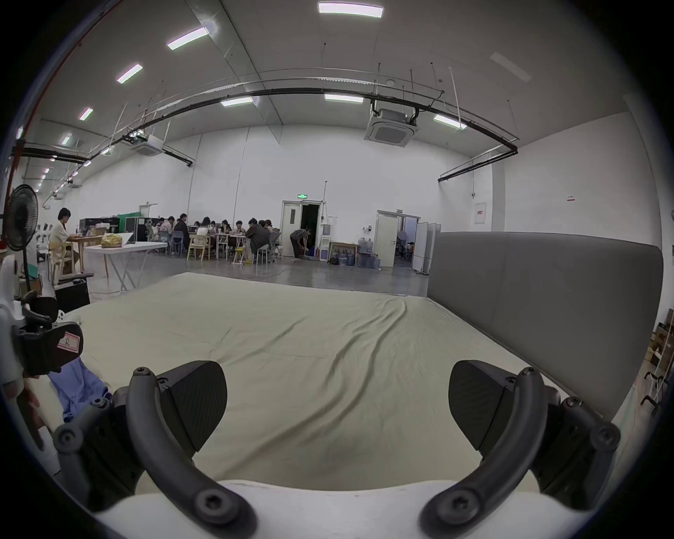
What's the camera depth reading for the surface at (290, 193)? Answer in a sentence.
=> Measured from the camera, the surface at (290, 193) is 7.066 meters away.
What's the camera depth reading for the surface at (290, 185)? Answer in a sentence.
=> Measured from the camera, the surface at (290, 185) is 7.010 meters away.
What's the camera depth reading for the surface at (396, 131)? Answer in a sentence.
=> Measured from the camera, the surface at (396, 131) is 3.443 meters away.
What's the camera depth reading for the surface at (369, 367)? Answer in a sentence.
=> Measured from the camera, the surface at (369, 367) is 0.543 meters away.
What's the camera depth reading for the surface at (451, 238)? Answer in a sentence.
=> Measured from the camera, the surface at (451, 238) is 1.177 meters away.
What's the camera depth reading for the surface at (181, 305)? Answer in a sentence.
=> Measured from the camera, the surface at (181, 305) is 0.768 meters away.
